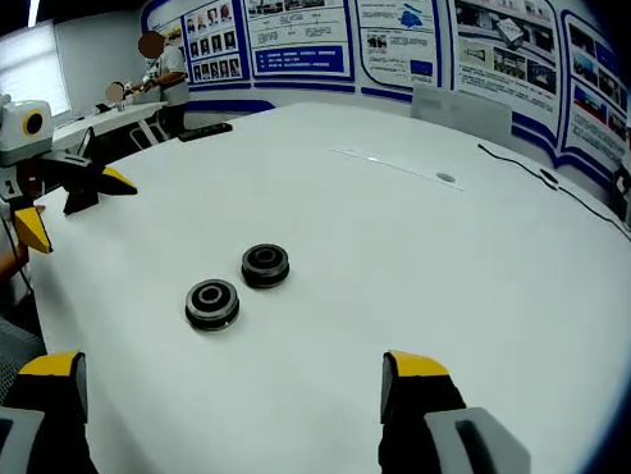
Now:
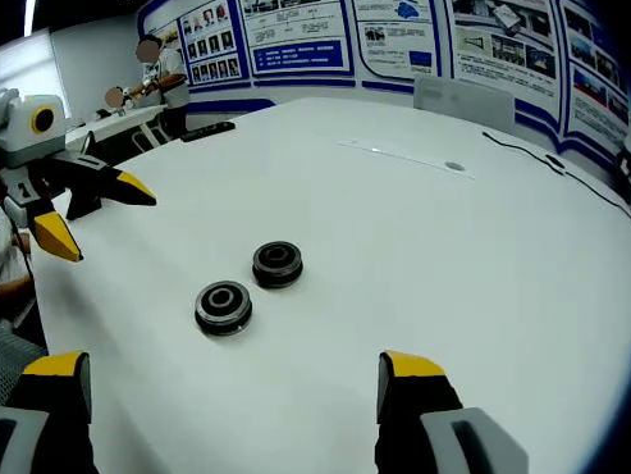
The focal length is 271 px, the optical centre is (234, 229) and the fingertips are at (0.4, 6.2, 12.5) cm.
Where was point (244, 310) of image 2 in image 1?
[231, 307]
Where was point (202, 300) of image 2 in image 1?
[192, 296]
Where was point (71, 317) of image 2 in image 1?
[65, 310]
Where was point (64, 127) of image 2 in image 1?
[55, 126]
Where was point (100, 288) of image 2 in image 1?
[92, 282]
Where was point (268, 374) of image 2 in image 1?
[253, 369]
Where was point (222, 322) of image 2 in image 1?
[210, 317]
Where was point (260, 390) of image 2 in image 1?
[245, 383]
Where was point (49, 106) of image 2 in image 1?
[39, 111]
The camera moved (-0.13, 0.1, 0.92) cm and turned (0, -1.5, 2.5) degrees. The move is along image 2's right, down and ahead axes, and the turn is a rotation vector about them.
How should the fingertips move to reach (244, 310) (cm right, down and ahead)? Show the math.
In image 1: (231, 307)
Lens distortion: small
Corrected for the turn = (231, 307) rotated by (0, 1.5, -2.5) degrees = (241, 307)
Disparity in x = 241 - 244 = -3 px, too small to triangulate
Depth by eye ~ 18.6 cm
Right of the camera ~ 0.7 cm
Down from the camera ~ 5.8 cm
Offset = (right, down, depth) - fingertips = (0.7, 5.8, 18.6) - (0.4, 6.2, 12.5) = (0.3, -0.4, 6.1) cm
If I closed now, would that point be between the fingertips? no
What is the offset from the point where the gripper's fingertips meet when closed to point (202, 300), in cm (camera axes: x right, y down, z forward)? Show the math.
In image 1: (192, 296)
Lens distortion: small
Corrected for the turn = (192, 296) rotated by (0, 1.5, -2.5) degrees = (202, 297)
Disparity in y = 297 - 300 = -3 px, too small to triangulate
Depth by eye ~ 19.7 cm
Right of the camera = (x - centre x) * depth / focal length = (202 - 234) * 19.7 / 271 = -2.3 cm
Down from the camera = (y - centre y) * depth / focal length = (300 - 229) * 19.7 / 271 = 5.2 cm
Offset = (right, down, depth) - fingertips = (-2.3, 5.2, 19.7) - (0.4, 6.2, 12.5) = (-2.7, -1.0, 7.2) cm
If I closed now, would that point be between the fingertips? no
